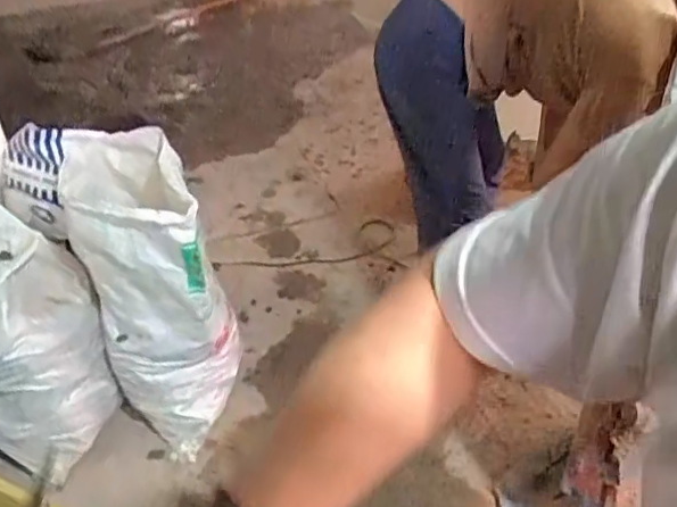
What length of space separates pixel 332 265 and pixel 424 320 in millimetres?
1711

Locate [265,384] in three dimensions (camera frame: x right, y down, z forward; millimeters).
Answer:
(-182, 328, 1637)

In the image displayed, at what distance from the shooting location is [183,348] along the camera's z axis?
138.6 cm

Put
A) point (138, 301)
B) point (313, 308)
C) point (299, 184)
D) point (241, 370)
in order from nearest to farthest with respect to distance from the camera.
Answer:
1. point (138, 301)
2. point (241, 370)
3. point (313, 308)
4. point (299, 184)

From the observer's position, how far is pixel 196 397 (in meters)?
1.497

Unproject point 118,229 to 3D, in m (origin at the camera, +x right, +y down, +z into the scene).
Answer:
(-0.401, -0.045, 1.193)

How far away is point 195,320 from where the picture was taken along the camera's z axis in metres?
1.342

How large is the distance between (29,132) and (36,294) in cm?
33.0

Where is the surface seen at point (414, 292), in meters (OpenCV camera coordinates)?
(0.045, 0.023, 0.392)

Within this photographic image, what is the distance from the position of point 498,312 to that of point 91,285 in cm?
121.4

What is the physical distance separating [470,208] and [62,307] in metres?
0.964

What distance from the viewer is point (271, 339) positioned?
1.820m

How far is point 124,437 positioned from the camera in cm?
149.8

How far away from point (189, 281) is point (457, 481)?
73.0 centimetres

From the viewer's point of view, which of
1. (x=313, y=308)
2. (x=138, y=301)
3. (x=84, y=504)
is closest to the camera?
(x=138, y=301)

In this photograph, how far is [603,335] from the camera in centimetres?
28.7

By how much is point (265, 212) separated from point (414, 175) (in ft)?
3.124

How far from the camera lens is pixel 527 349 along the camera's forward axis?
339 mm

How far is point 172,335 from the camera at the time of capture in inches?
53.67

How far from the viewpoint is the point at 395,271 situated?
2.021 metres

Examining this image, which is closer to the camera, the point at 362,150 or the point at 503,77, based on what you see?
the point at 503,77

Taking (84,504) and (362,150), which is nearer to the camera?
(84,504)
